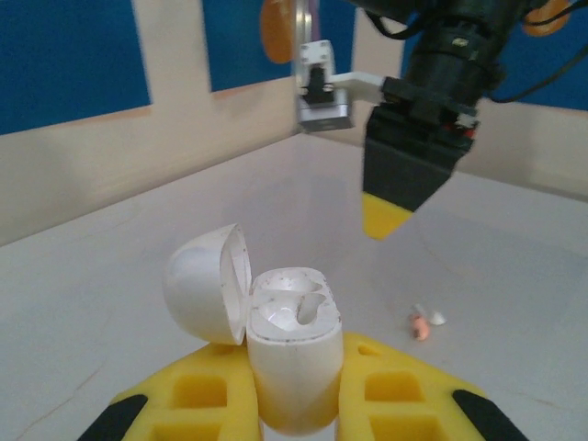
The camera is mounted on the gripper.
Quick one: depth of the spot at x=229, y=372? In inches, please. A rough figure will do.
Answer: 3 in.
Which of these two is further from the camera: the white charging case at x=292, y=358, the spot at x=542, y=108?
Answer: The spot at x=542, y=108.
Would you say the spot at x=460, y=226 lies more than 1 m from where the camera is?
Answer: No.
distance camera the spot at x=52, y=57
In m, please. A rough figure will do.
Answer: 0.47 m.
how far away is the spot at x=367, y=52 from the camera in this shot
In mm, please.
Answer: 762 mm.
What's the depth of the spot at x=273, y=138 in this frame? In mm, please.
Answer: 869 mm.
